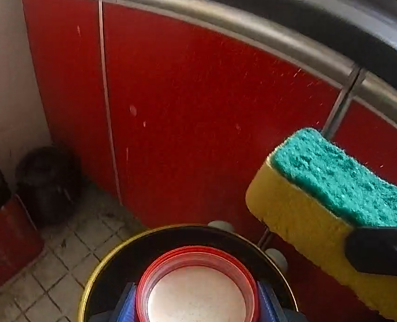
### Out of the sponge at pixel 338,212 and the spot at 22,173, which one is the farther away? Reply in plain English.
That's the spot at 22,173.

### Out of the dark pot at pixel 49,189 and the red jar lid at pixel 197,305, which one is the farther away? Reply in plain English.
That's the dark pot.

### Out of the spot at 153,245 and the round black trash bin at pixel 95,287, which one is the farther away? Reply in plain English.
That's the spot at 153,245.

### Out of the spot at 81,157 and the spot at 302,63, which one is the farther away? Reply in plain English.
That's the spot at 81,157.

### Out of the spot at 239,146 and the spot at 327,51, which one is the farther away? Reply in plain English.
That's the spot at 239,146.

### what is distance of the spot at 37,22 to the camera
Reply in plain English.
I'd estimate 57.1 cm.

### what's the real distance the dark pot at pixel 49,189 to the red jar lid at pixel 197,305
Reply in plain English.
I'd say 76.5 cm.

